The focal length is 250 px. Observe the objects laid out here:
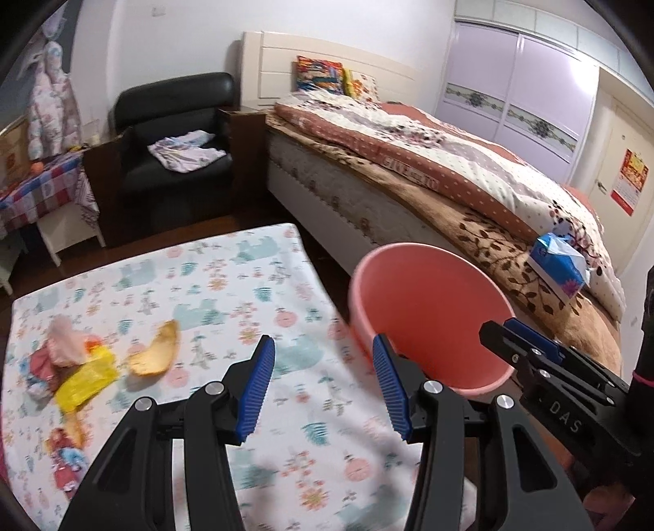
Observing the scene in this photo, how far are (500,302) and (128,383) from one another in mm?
451

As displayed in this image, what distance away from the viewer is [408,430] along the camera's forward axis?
0.06 m

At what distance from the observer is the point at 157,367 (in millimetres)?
184

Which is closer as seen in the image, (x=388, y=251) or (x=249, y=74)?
(x=388, y=251)

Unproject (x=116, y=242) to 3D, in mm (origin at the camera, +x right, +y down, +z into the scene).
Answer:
(-1058, -178, 940)

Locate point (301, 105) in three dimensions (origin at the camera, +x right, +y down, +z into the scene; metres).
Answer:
(-0.120, -0.853, 1.040)

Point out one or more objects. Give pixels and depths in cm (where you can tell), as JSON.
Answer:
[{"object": "bed", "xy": [429, 172], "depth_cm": 54.9}, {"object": "patterned desk", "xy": [229, 286], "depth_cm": 28.5}, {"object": "peel", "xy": [157, 347], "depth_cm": 20.0}, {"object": "glossy wardrobe doors", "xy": [515, 70]}]

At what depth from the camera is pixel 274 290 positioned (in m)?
0.29

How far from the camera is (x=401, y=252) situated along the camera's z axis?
1.088 feet

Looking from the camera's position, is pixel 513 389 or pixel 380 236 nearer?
pixel 513 389

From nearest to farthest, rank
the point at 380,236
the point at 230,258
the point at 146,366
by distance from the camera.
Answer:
the point at 146,366
the point at 230,258
the point at 380,236

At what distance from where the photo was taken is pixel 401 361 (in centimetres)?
9.3

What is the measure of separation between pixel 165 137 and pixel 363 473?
5.289 feet

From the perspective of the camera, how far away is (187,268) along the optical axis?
29.1 centimetres

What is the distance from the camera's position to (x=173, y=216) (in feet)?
3.41

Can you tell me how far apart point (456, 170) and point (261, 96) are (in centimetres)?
147.5

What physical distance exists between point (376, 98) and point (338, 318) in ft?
6.64

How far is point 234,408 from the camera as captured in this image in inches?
2.76
